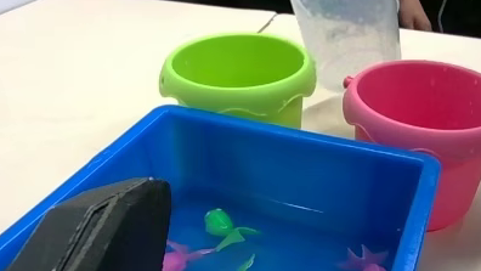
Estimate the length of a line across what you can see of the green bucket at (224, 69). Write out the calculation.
Real span ~ 11.5 cm
Opposite edges: (167, 58), (313, 87)
Span in pixels = sqrt((313 - 167)**2 + (87 - 58)**2) = 149 px
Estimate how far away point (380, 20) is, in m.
0.400
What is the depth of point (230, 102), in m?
0.332
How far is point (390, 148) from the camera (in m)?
0.290
